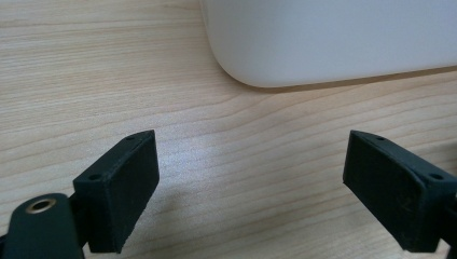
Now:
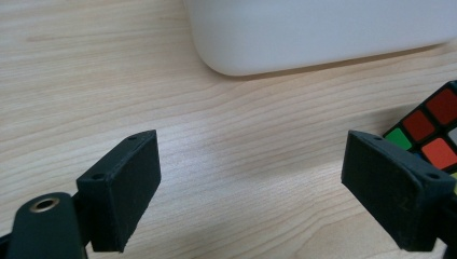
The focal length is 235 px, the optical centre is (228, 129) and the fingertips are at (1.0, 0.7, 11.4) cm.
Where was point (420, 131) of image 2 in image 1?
out of view
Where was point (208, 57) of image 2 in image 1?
[228, 62]
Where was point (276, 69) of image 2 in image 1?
[312, 82]
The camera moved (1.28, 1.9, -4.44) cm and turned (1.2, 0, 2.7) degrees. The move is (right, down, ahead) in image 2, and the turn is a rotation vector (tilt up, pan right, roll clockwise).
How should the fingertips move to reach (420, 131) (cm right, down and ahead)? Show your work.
Match in image 1: out of view, so can't triangulate
Depth by eye ≈ 13.5 cm
Right of the camera ≈ 11.2 cm
Down from the camera ≈ 0.1 cm
From the fingertips = (right, down, depth) - fingertips = (11.2, 0.1, 13.5) - (1.0, 0.7, 11.4) = (10.2, -0.6, 2.1) cm
Between the fingers? no
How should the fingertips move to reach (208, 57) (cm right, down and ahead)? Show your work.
Match in image 1: (228, 62)
Lens distortion: small
Without the rotation = (228, 62) rotated by (-1.2, 0, -2.7) degrees = (225, 67)
Shift in x = 225 - 208 = 17 px
Pixels from centre = 225 - 228 = -3 px
Depth = (focal length × move right - pixels from centre × move ahead) / shift = (235 × 1.28 - (-3) × (-4.44)) / 17 = (300.8 - 13.32) / 17 = 287.48 / 17 = 16.9 cm
Right of the camera = (x - centre x) × depth / focal length = (208 - 228) × 16.9 / 235 = -1.4 cm
Down from the camera = (y - centre y) × depth / focal length = (57 - 129) × 16.9 / 235 = -5.2 cm
From the fingertips = (right, down, depth) - fingertips = (-1.4, -5.2, 16.9) - (1.0, 0.7, 11.4) = (-2.4, -5.9, 5.5) cm
Between the fingers? no
